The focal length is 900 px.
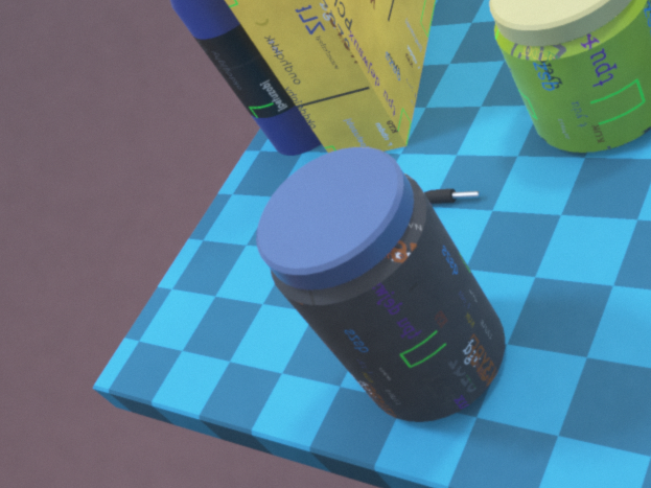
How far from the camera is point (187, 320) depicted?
2.002 ft

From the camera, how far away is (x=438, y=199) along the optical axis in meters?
0.56

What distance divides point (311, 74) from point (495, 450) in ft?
0.89

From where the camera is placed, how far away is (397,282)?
38.9 centimetres

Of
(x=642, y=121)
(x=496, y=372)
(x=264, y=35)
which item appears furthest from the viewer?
(x=264, y=35)

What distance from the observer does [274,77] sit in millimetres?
622

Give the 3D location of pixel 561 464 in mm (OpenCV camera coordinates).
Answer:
(110, 102, 415)

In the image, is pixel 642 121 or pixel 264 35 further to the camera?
pixel 264 35

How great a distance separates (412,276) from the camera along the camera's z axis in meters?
0.39

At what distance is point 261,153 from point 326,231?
0.31 m

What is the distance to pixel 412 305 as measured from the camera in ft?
1.31

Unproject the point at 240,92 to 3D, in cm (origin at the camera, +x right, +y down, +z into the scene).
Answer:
(-6.0, -10.7, 63.6)

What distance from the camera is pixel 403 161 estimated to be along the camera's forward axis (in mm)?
608

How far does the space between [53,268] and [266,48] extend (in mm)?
1535

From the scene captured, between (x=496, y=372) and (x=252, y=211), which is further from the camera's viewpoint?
(x=252, y=211)

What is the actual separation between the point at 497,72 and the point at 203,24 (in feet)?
0.67

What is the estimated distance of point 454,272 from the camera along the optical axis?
1.370 ft
